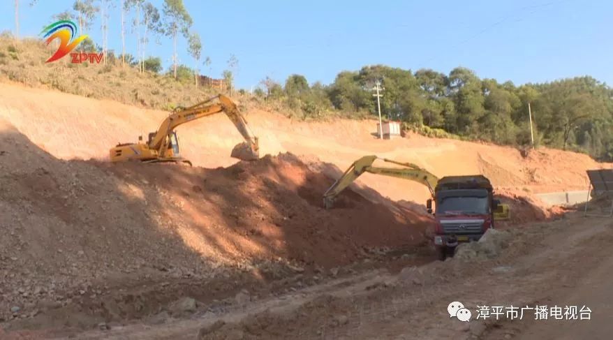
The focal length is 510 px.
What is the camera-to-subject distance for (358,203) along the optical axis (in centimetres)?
2305

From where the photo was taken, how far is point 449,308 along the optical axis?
25.0 ft

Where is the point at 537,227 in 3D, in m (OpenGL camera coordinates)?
(8.96, -2.25, -19.75)

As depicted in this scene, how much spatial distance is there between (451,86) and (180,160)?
58.1 meters

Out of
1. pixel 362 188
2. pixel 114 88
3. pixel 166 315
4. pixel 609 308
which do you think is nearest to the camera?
pixel 609 308

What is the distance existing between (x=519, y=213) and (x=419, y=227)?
8664 millimetres

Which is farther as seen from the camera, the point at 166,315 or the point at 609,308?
the point at 166,315

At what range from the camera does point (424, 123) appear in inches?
2549

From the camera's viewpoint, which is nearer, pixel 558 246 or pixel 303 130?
pixel 558 246

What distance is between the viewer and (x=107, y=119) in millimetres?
32531

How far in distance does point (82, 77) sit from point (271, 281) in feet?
93.8

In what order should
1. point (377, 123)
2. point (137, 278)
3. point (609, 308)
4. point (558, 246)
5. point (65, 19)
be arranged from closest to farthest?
point (609, 308) < point (137, 278) < point (558, 246) < point (65, 19) < point (377, 123)

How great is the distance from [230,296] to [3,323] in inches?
185

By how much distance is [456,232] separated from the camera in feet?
49.7

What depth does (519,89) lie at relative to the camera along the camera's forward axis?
70.9 meters

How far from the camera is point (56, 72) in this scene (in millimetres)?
34906

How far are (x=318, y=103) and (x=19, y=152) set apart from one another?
41593 mm

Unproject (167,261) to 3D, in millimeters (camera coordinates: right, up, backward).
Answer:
(-3554, -2345, -13047)

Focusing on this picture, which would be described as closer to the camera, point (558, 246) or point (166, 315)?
point (166, 315)

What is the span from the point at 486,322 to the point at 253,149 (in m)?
15.3

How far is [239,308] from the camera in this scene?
10.8 metres

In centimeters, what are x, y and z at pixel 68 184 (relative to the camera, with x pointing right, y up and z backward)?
(-675, -42, -1444)

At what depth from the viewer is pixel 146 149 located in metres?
20.8
